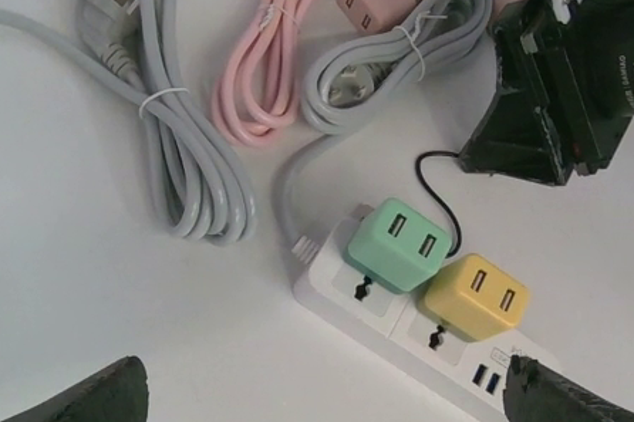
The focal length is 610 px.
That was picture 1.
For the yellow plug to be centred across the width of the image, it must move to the left.
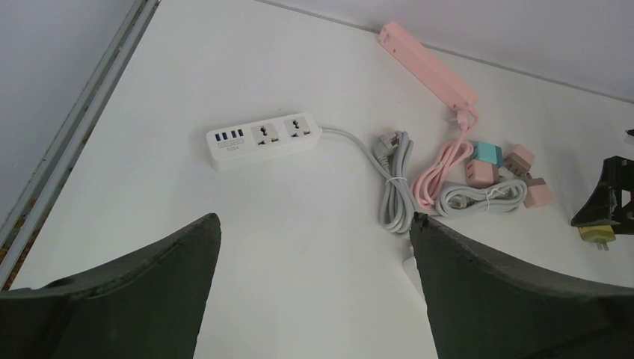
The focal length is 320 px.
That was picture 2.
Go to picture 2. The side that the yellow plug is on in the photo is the right.
